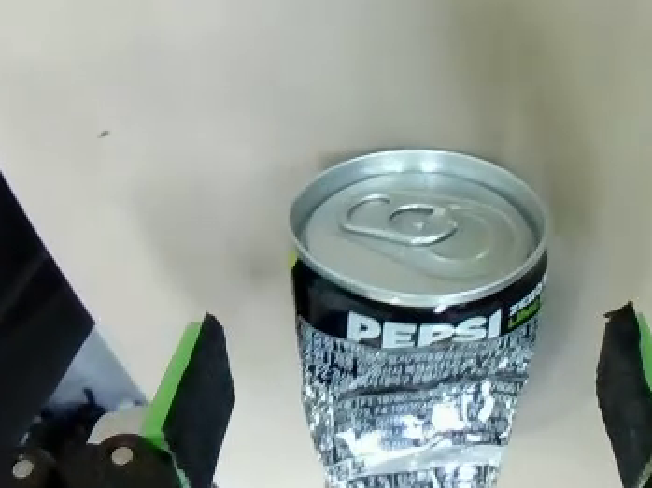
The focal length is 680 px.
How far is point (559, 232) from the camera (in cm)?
15.3
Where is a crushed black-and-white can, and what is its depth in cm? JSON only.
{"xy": [417, 352], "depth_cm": 11.8}
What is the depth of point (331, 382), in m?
0.12
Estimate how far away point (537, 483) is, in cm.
19.8
